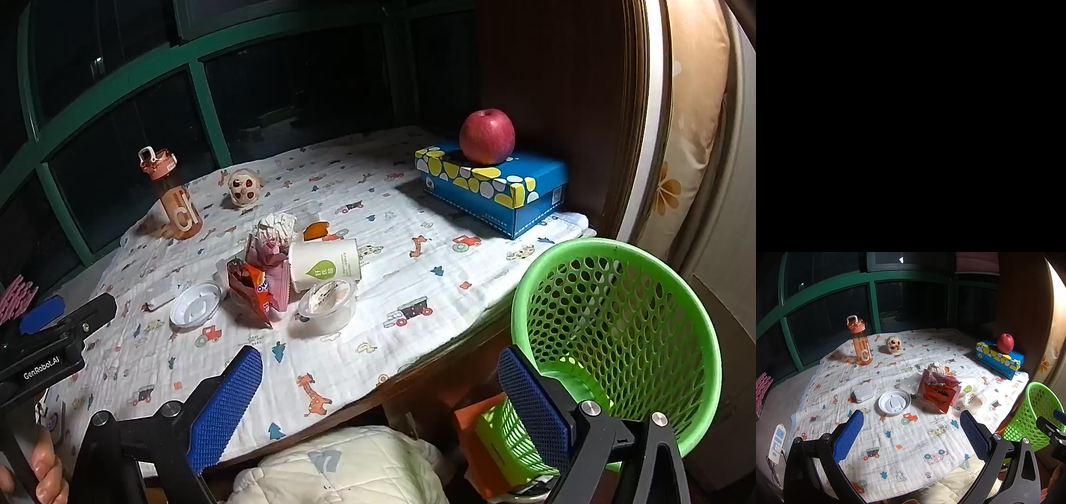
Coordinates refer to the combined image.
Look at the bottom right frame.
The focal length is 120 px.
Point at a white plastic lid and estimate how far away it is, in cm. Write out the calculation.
Pixel: (894, 401)
Endpoints: (878, 407), (911, 397)
Size in the image = √((911 - 878)² + (407 - 397)²) = 34 px
Physical size ≈ 10.0 cm
Depth = focal length × physical size / size in the image = 120 × 10.0 / 34 = 35.3 cm
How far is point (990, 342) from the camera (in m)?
0.484
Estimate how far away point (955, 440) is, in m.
0.240
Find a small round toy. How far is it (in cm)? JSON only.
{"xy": [893, 345], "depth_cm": 56.7}
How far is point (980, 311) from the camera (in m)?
0.653
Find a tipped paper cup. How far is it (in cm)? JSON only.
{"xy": [968, 385], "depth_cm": 31.8}
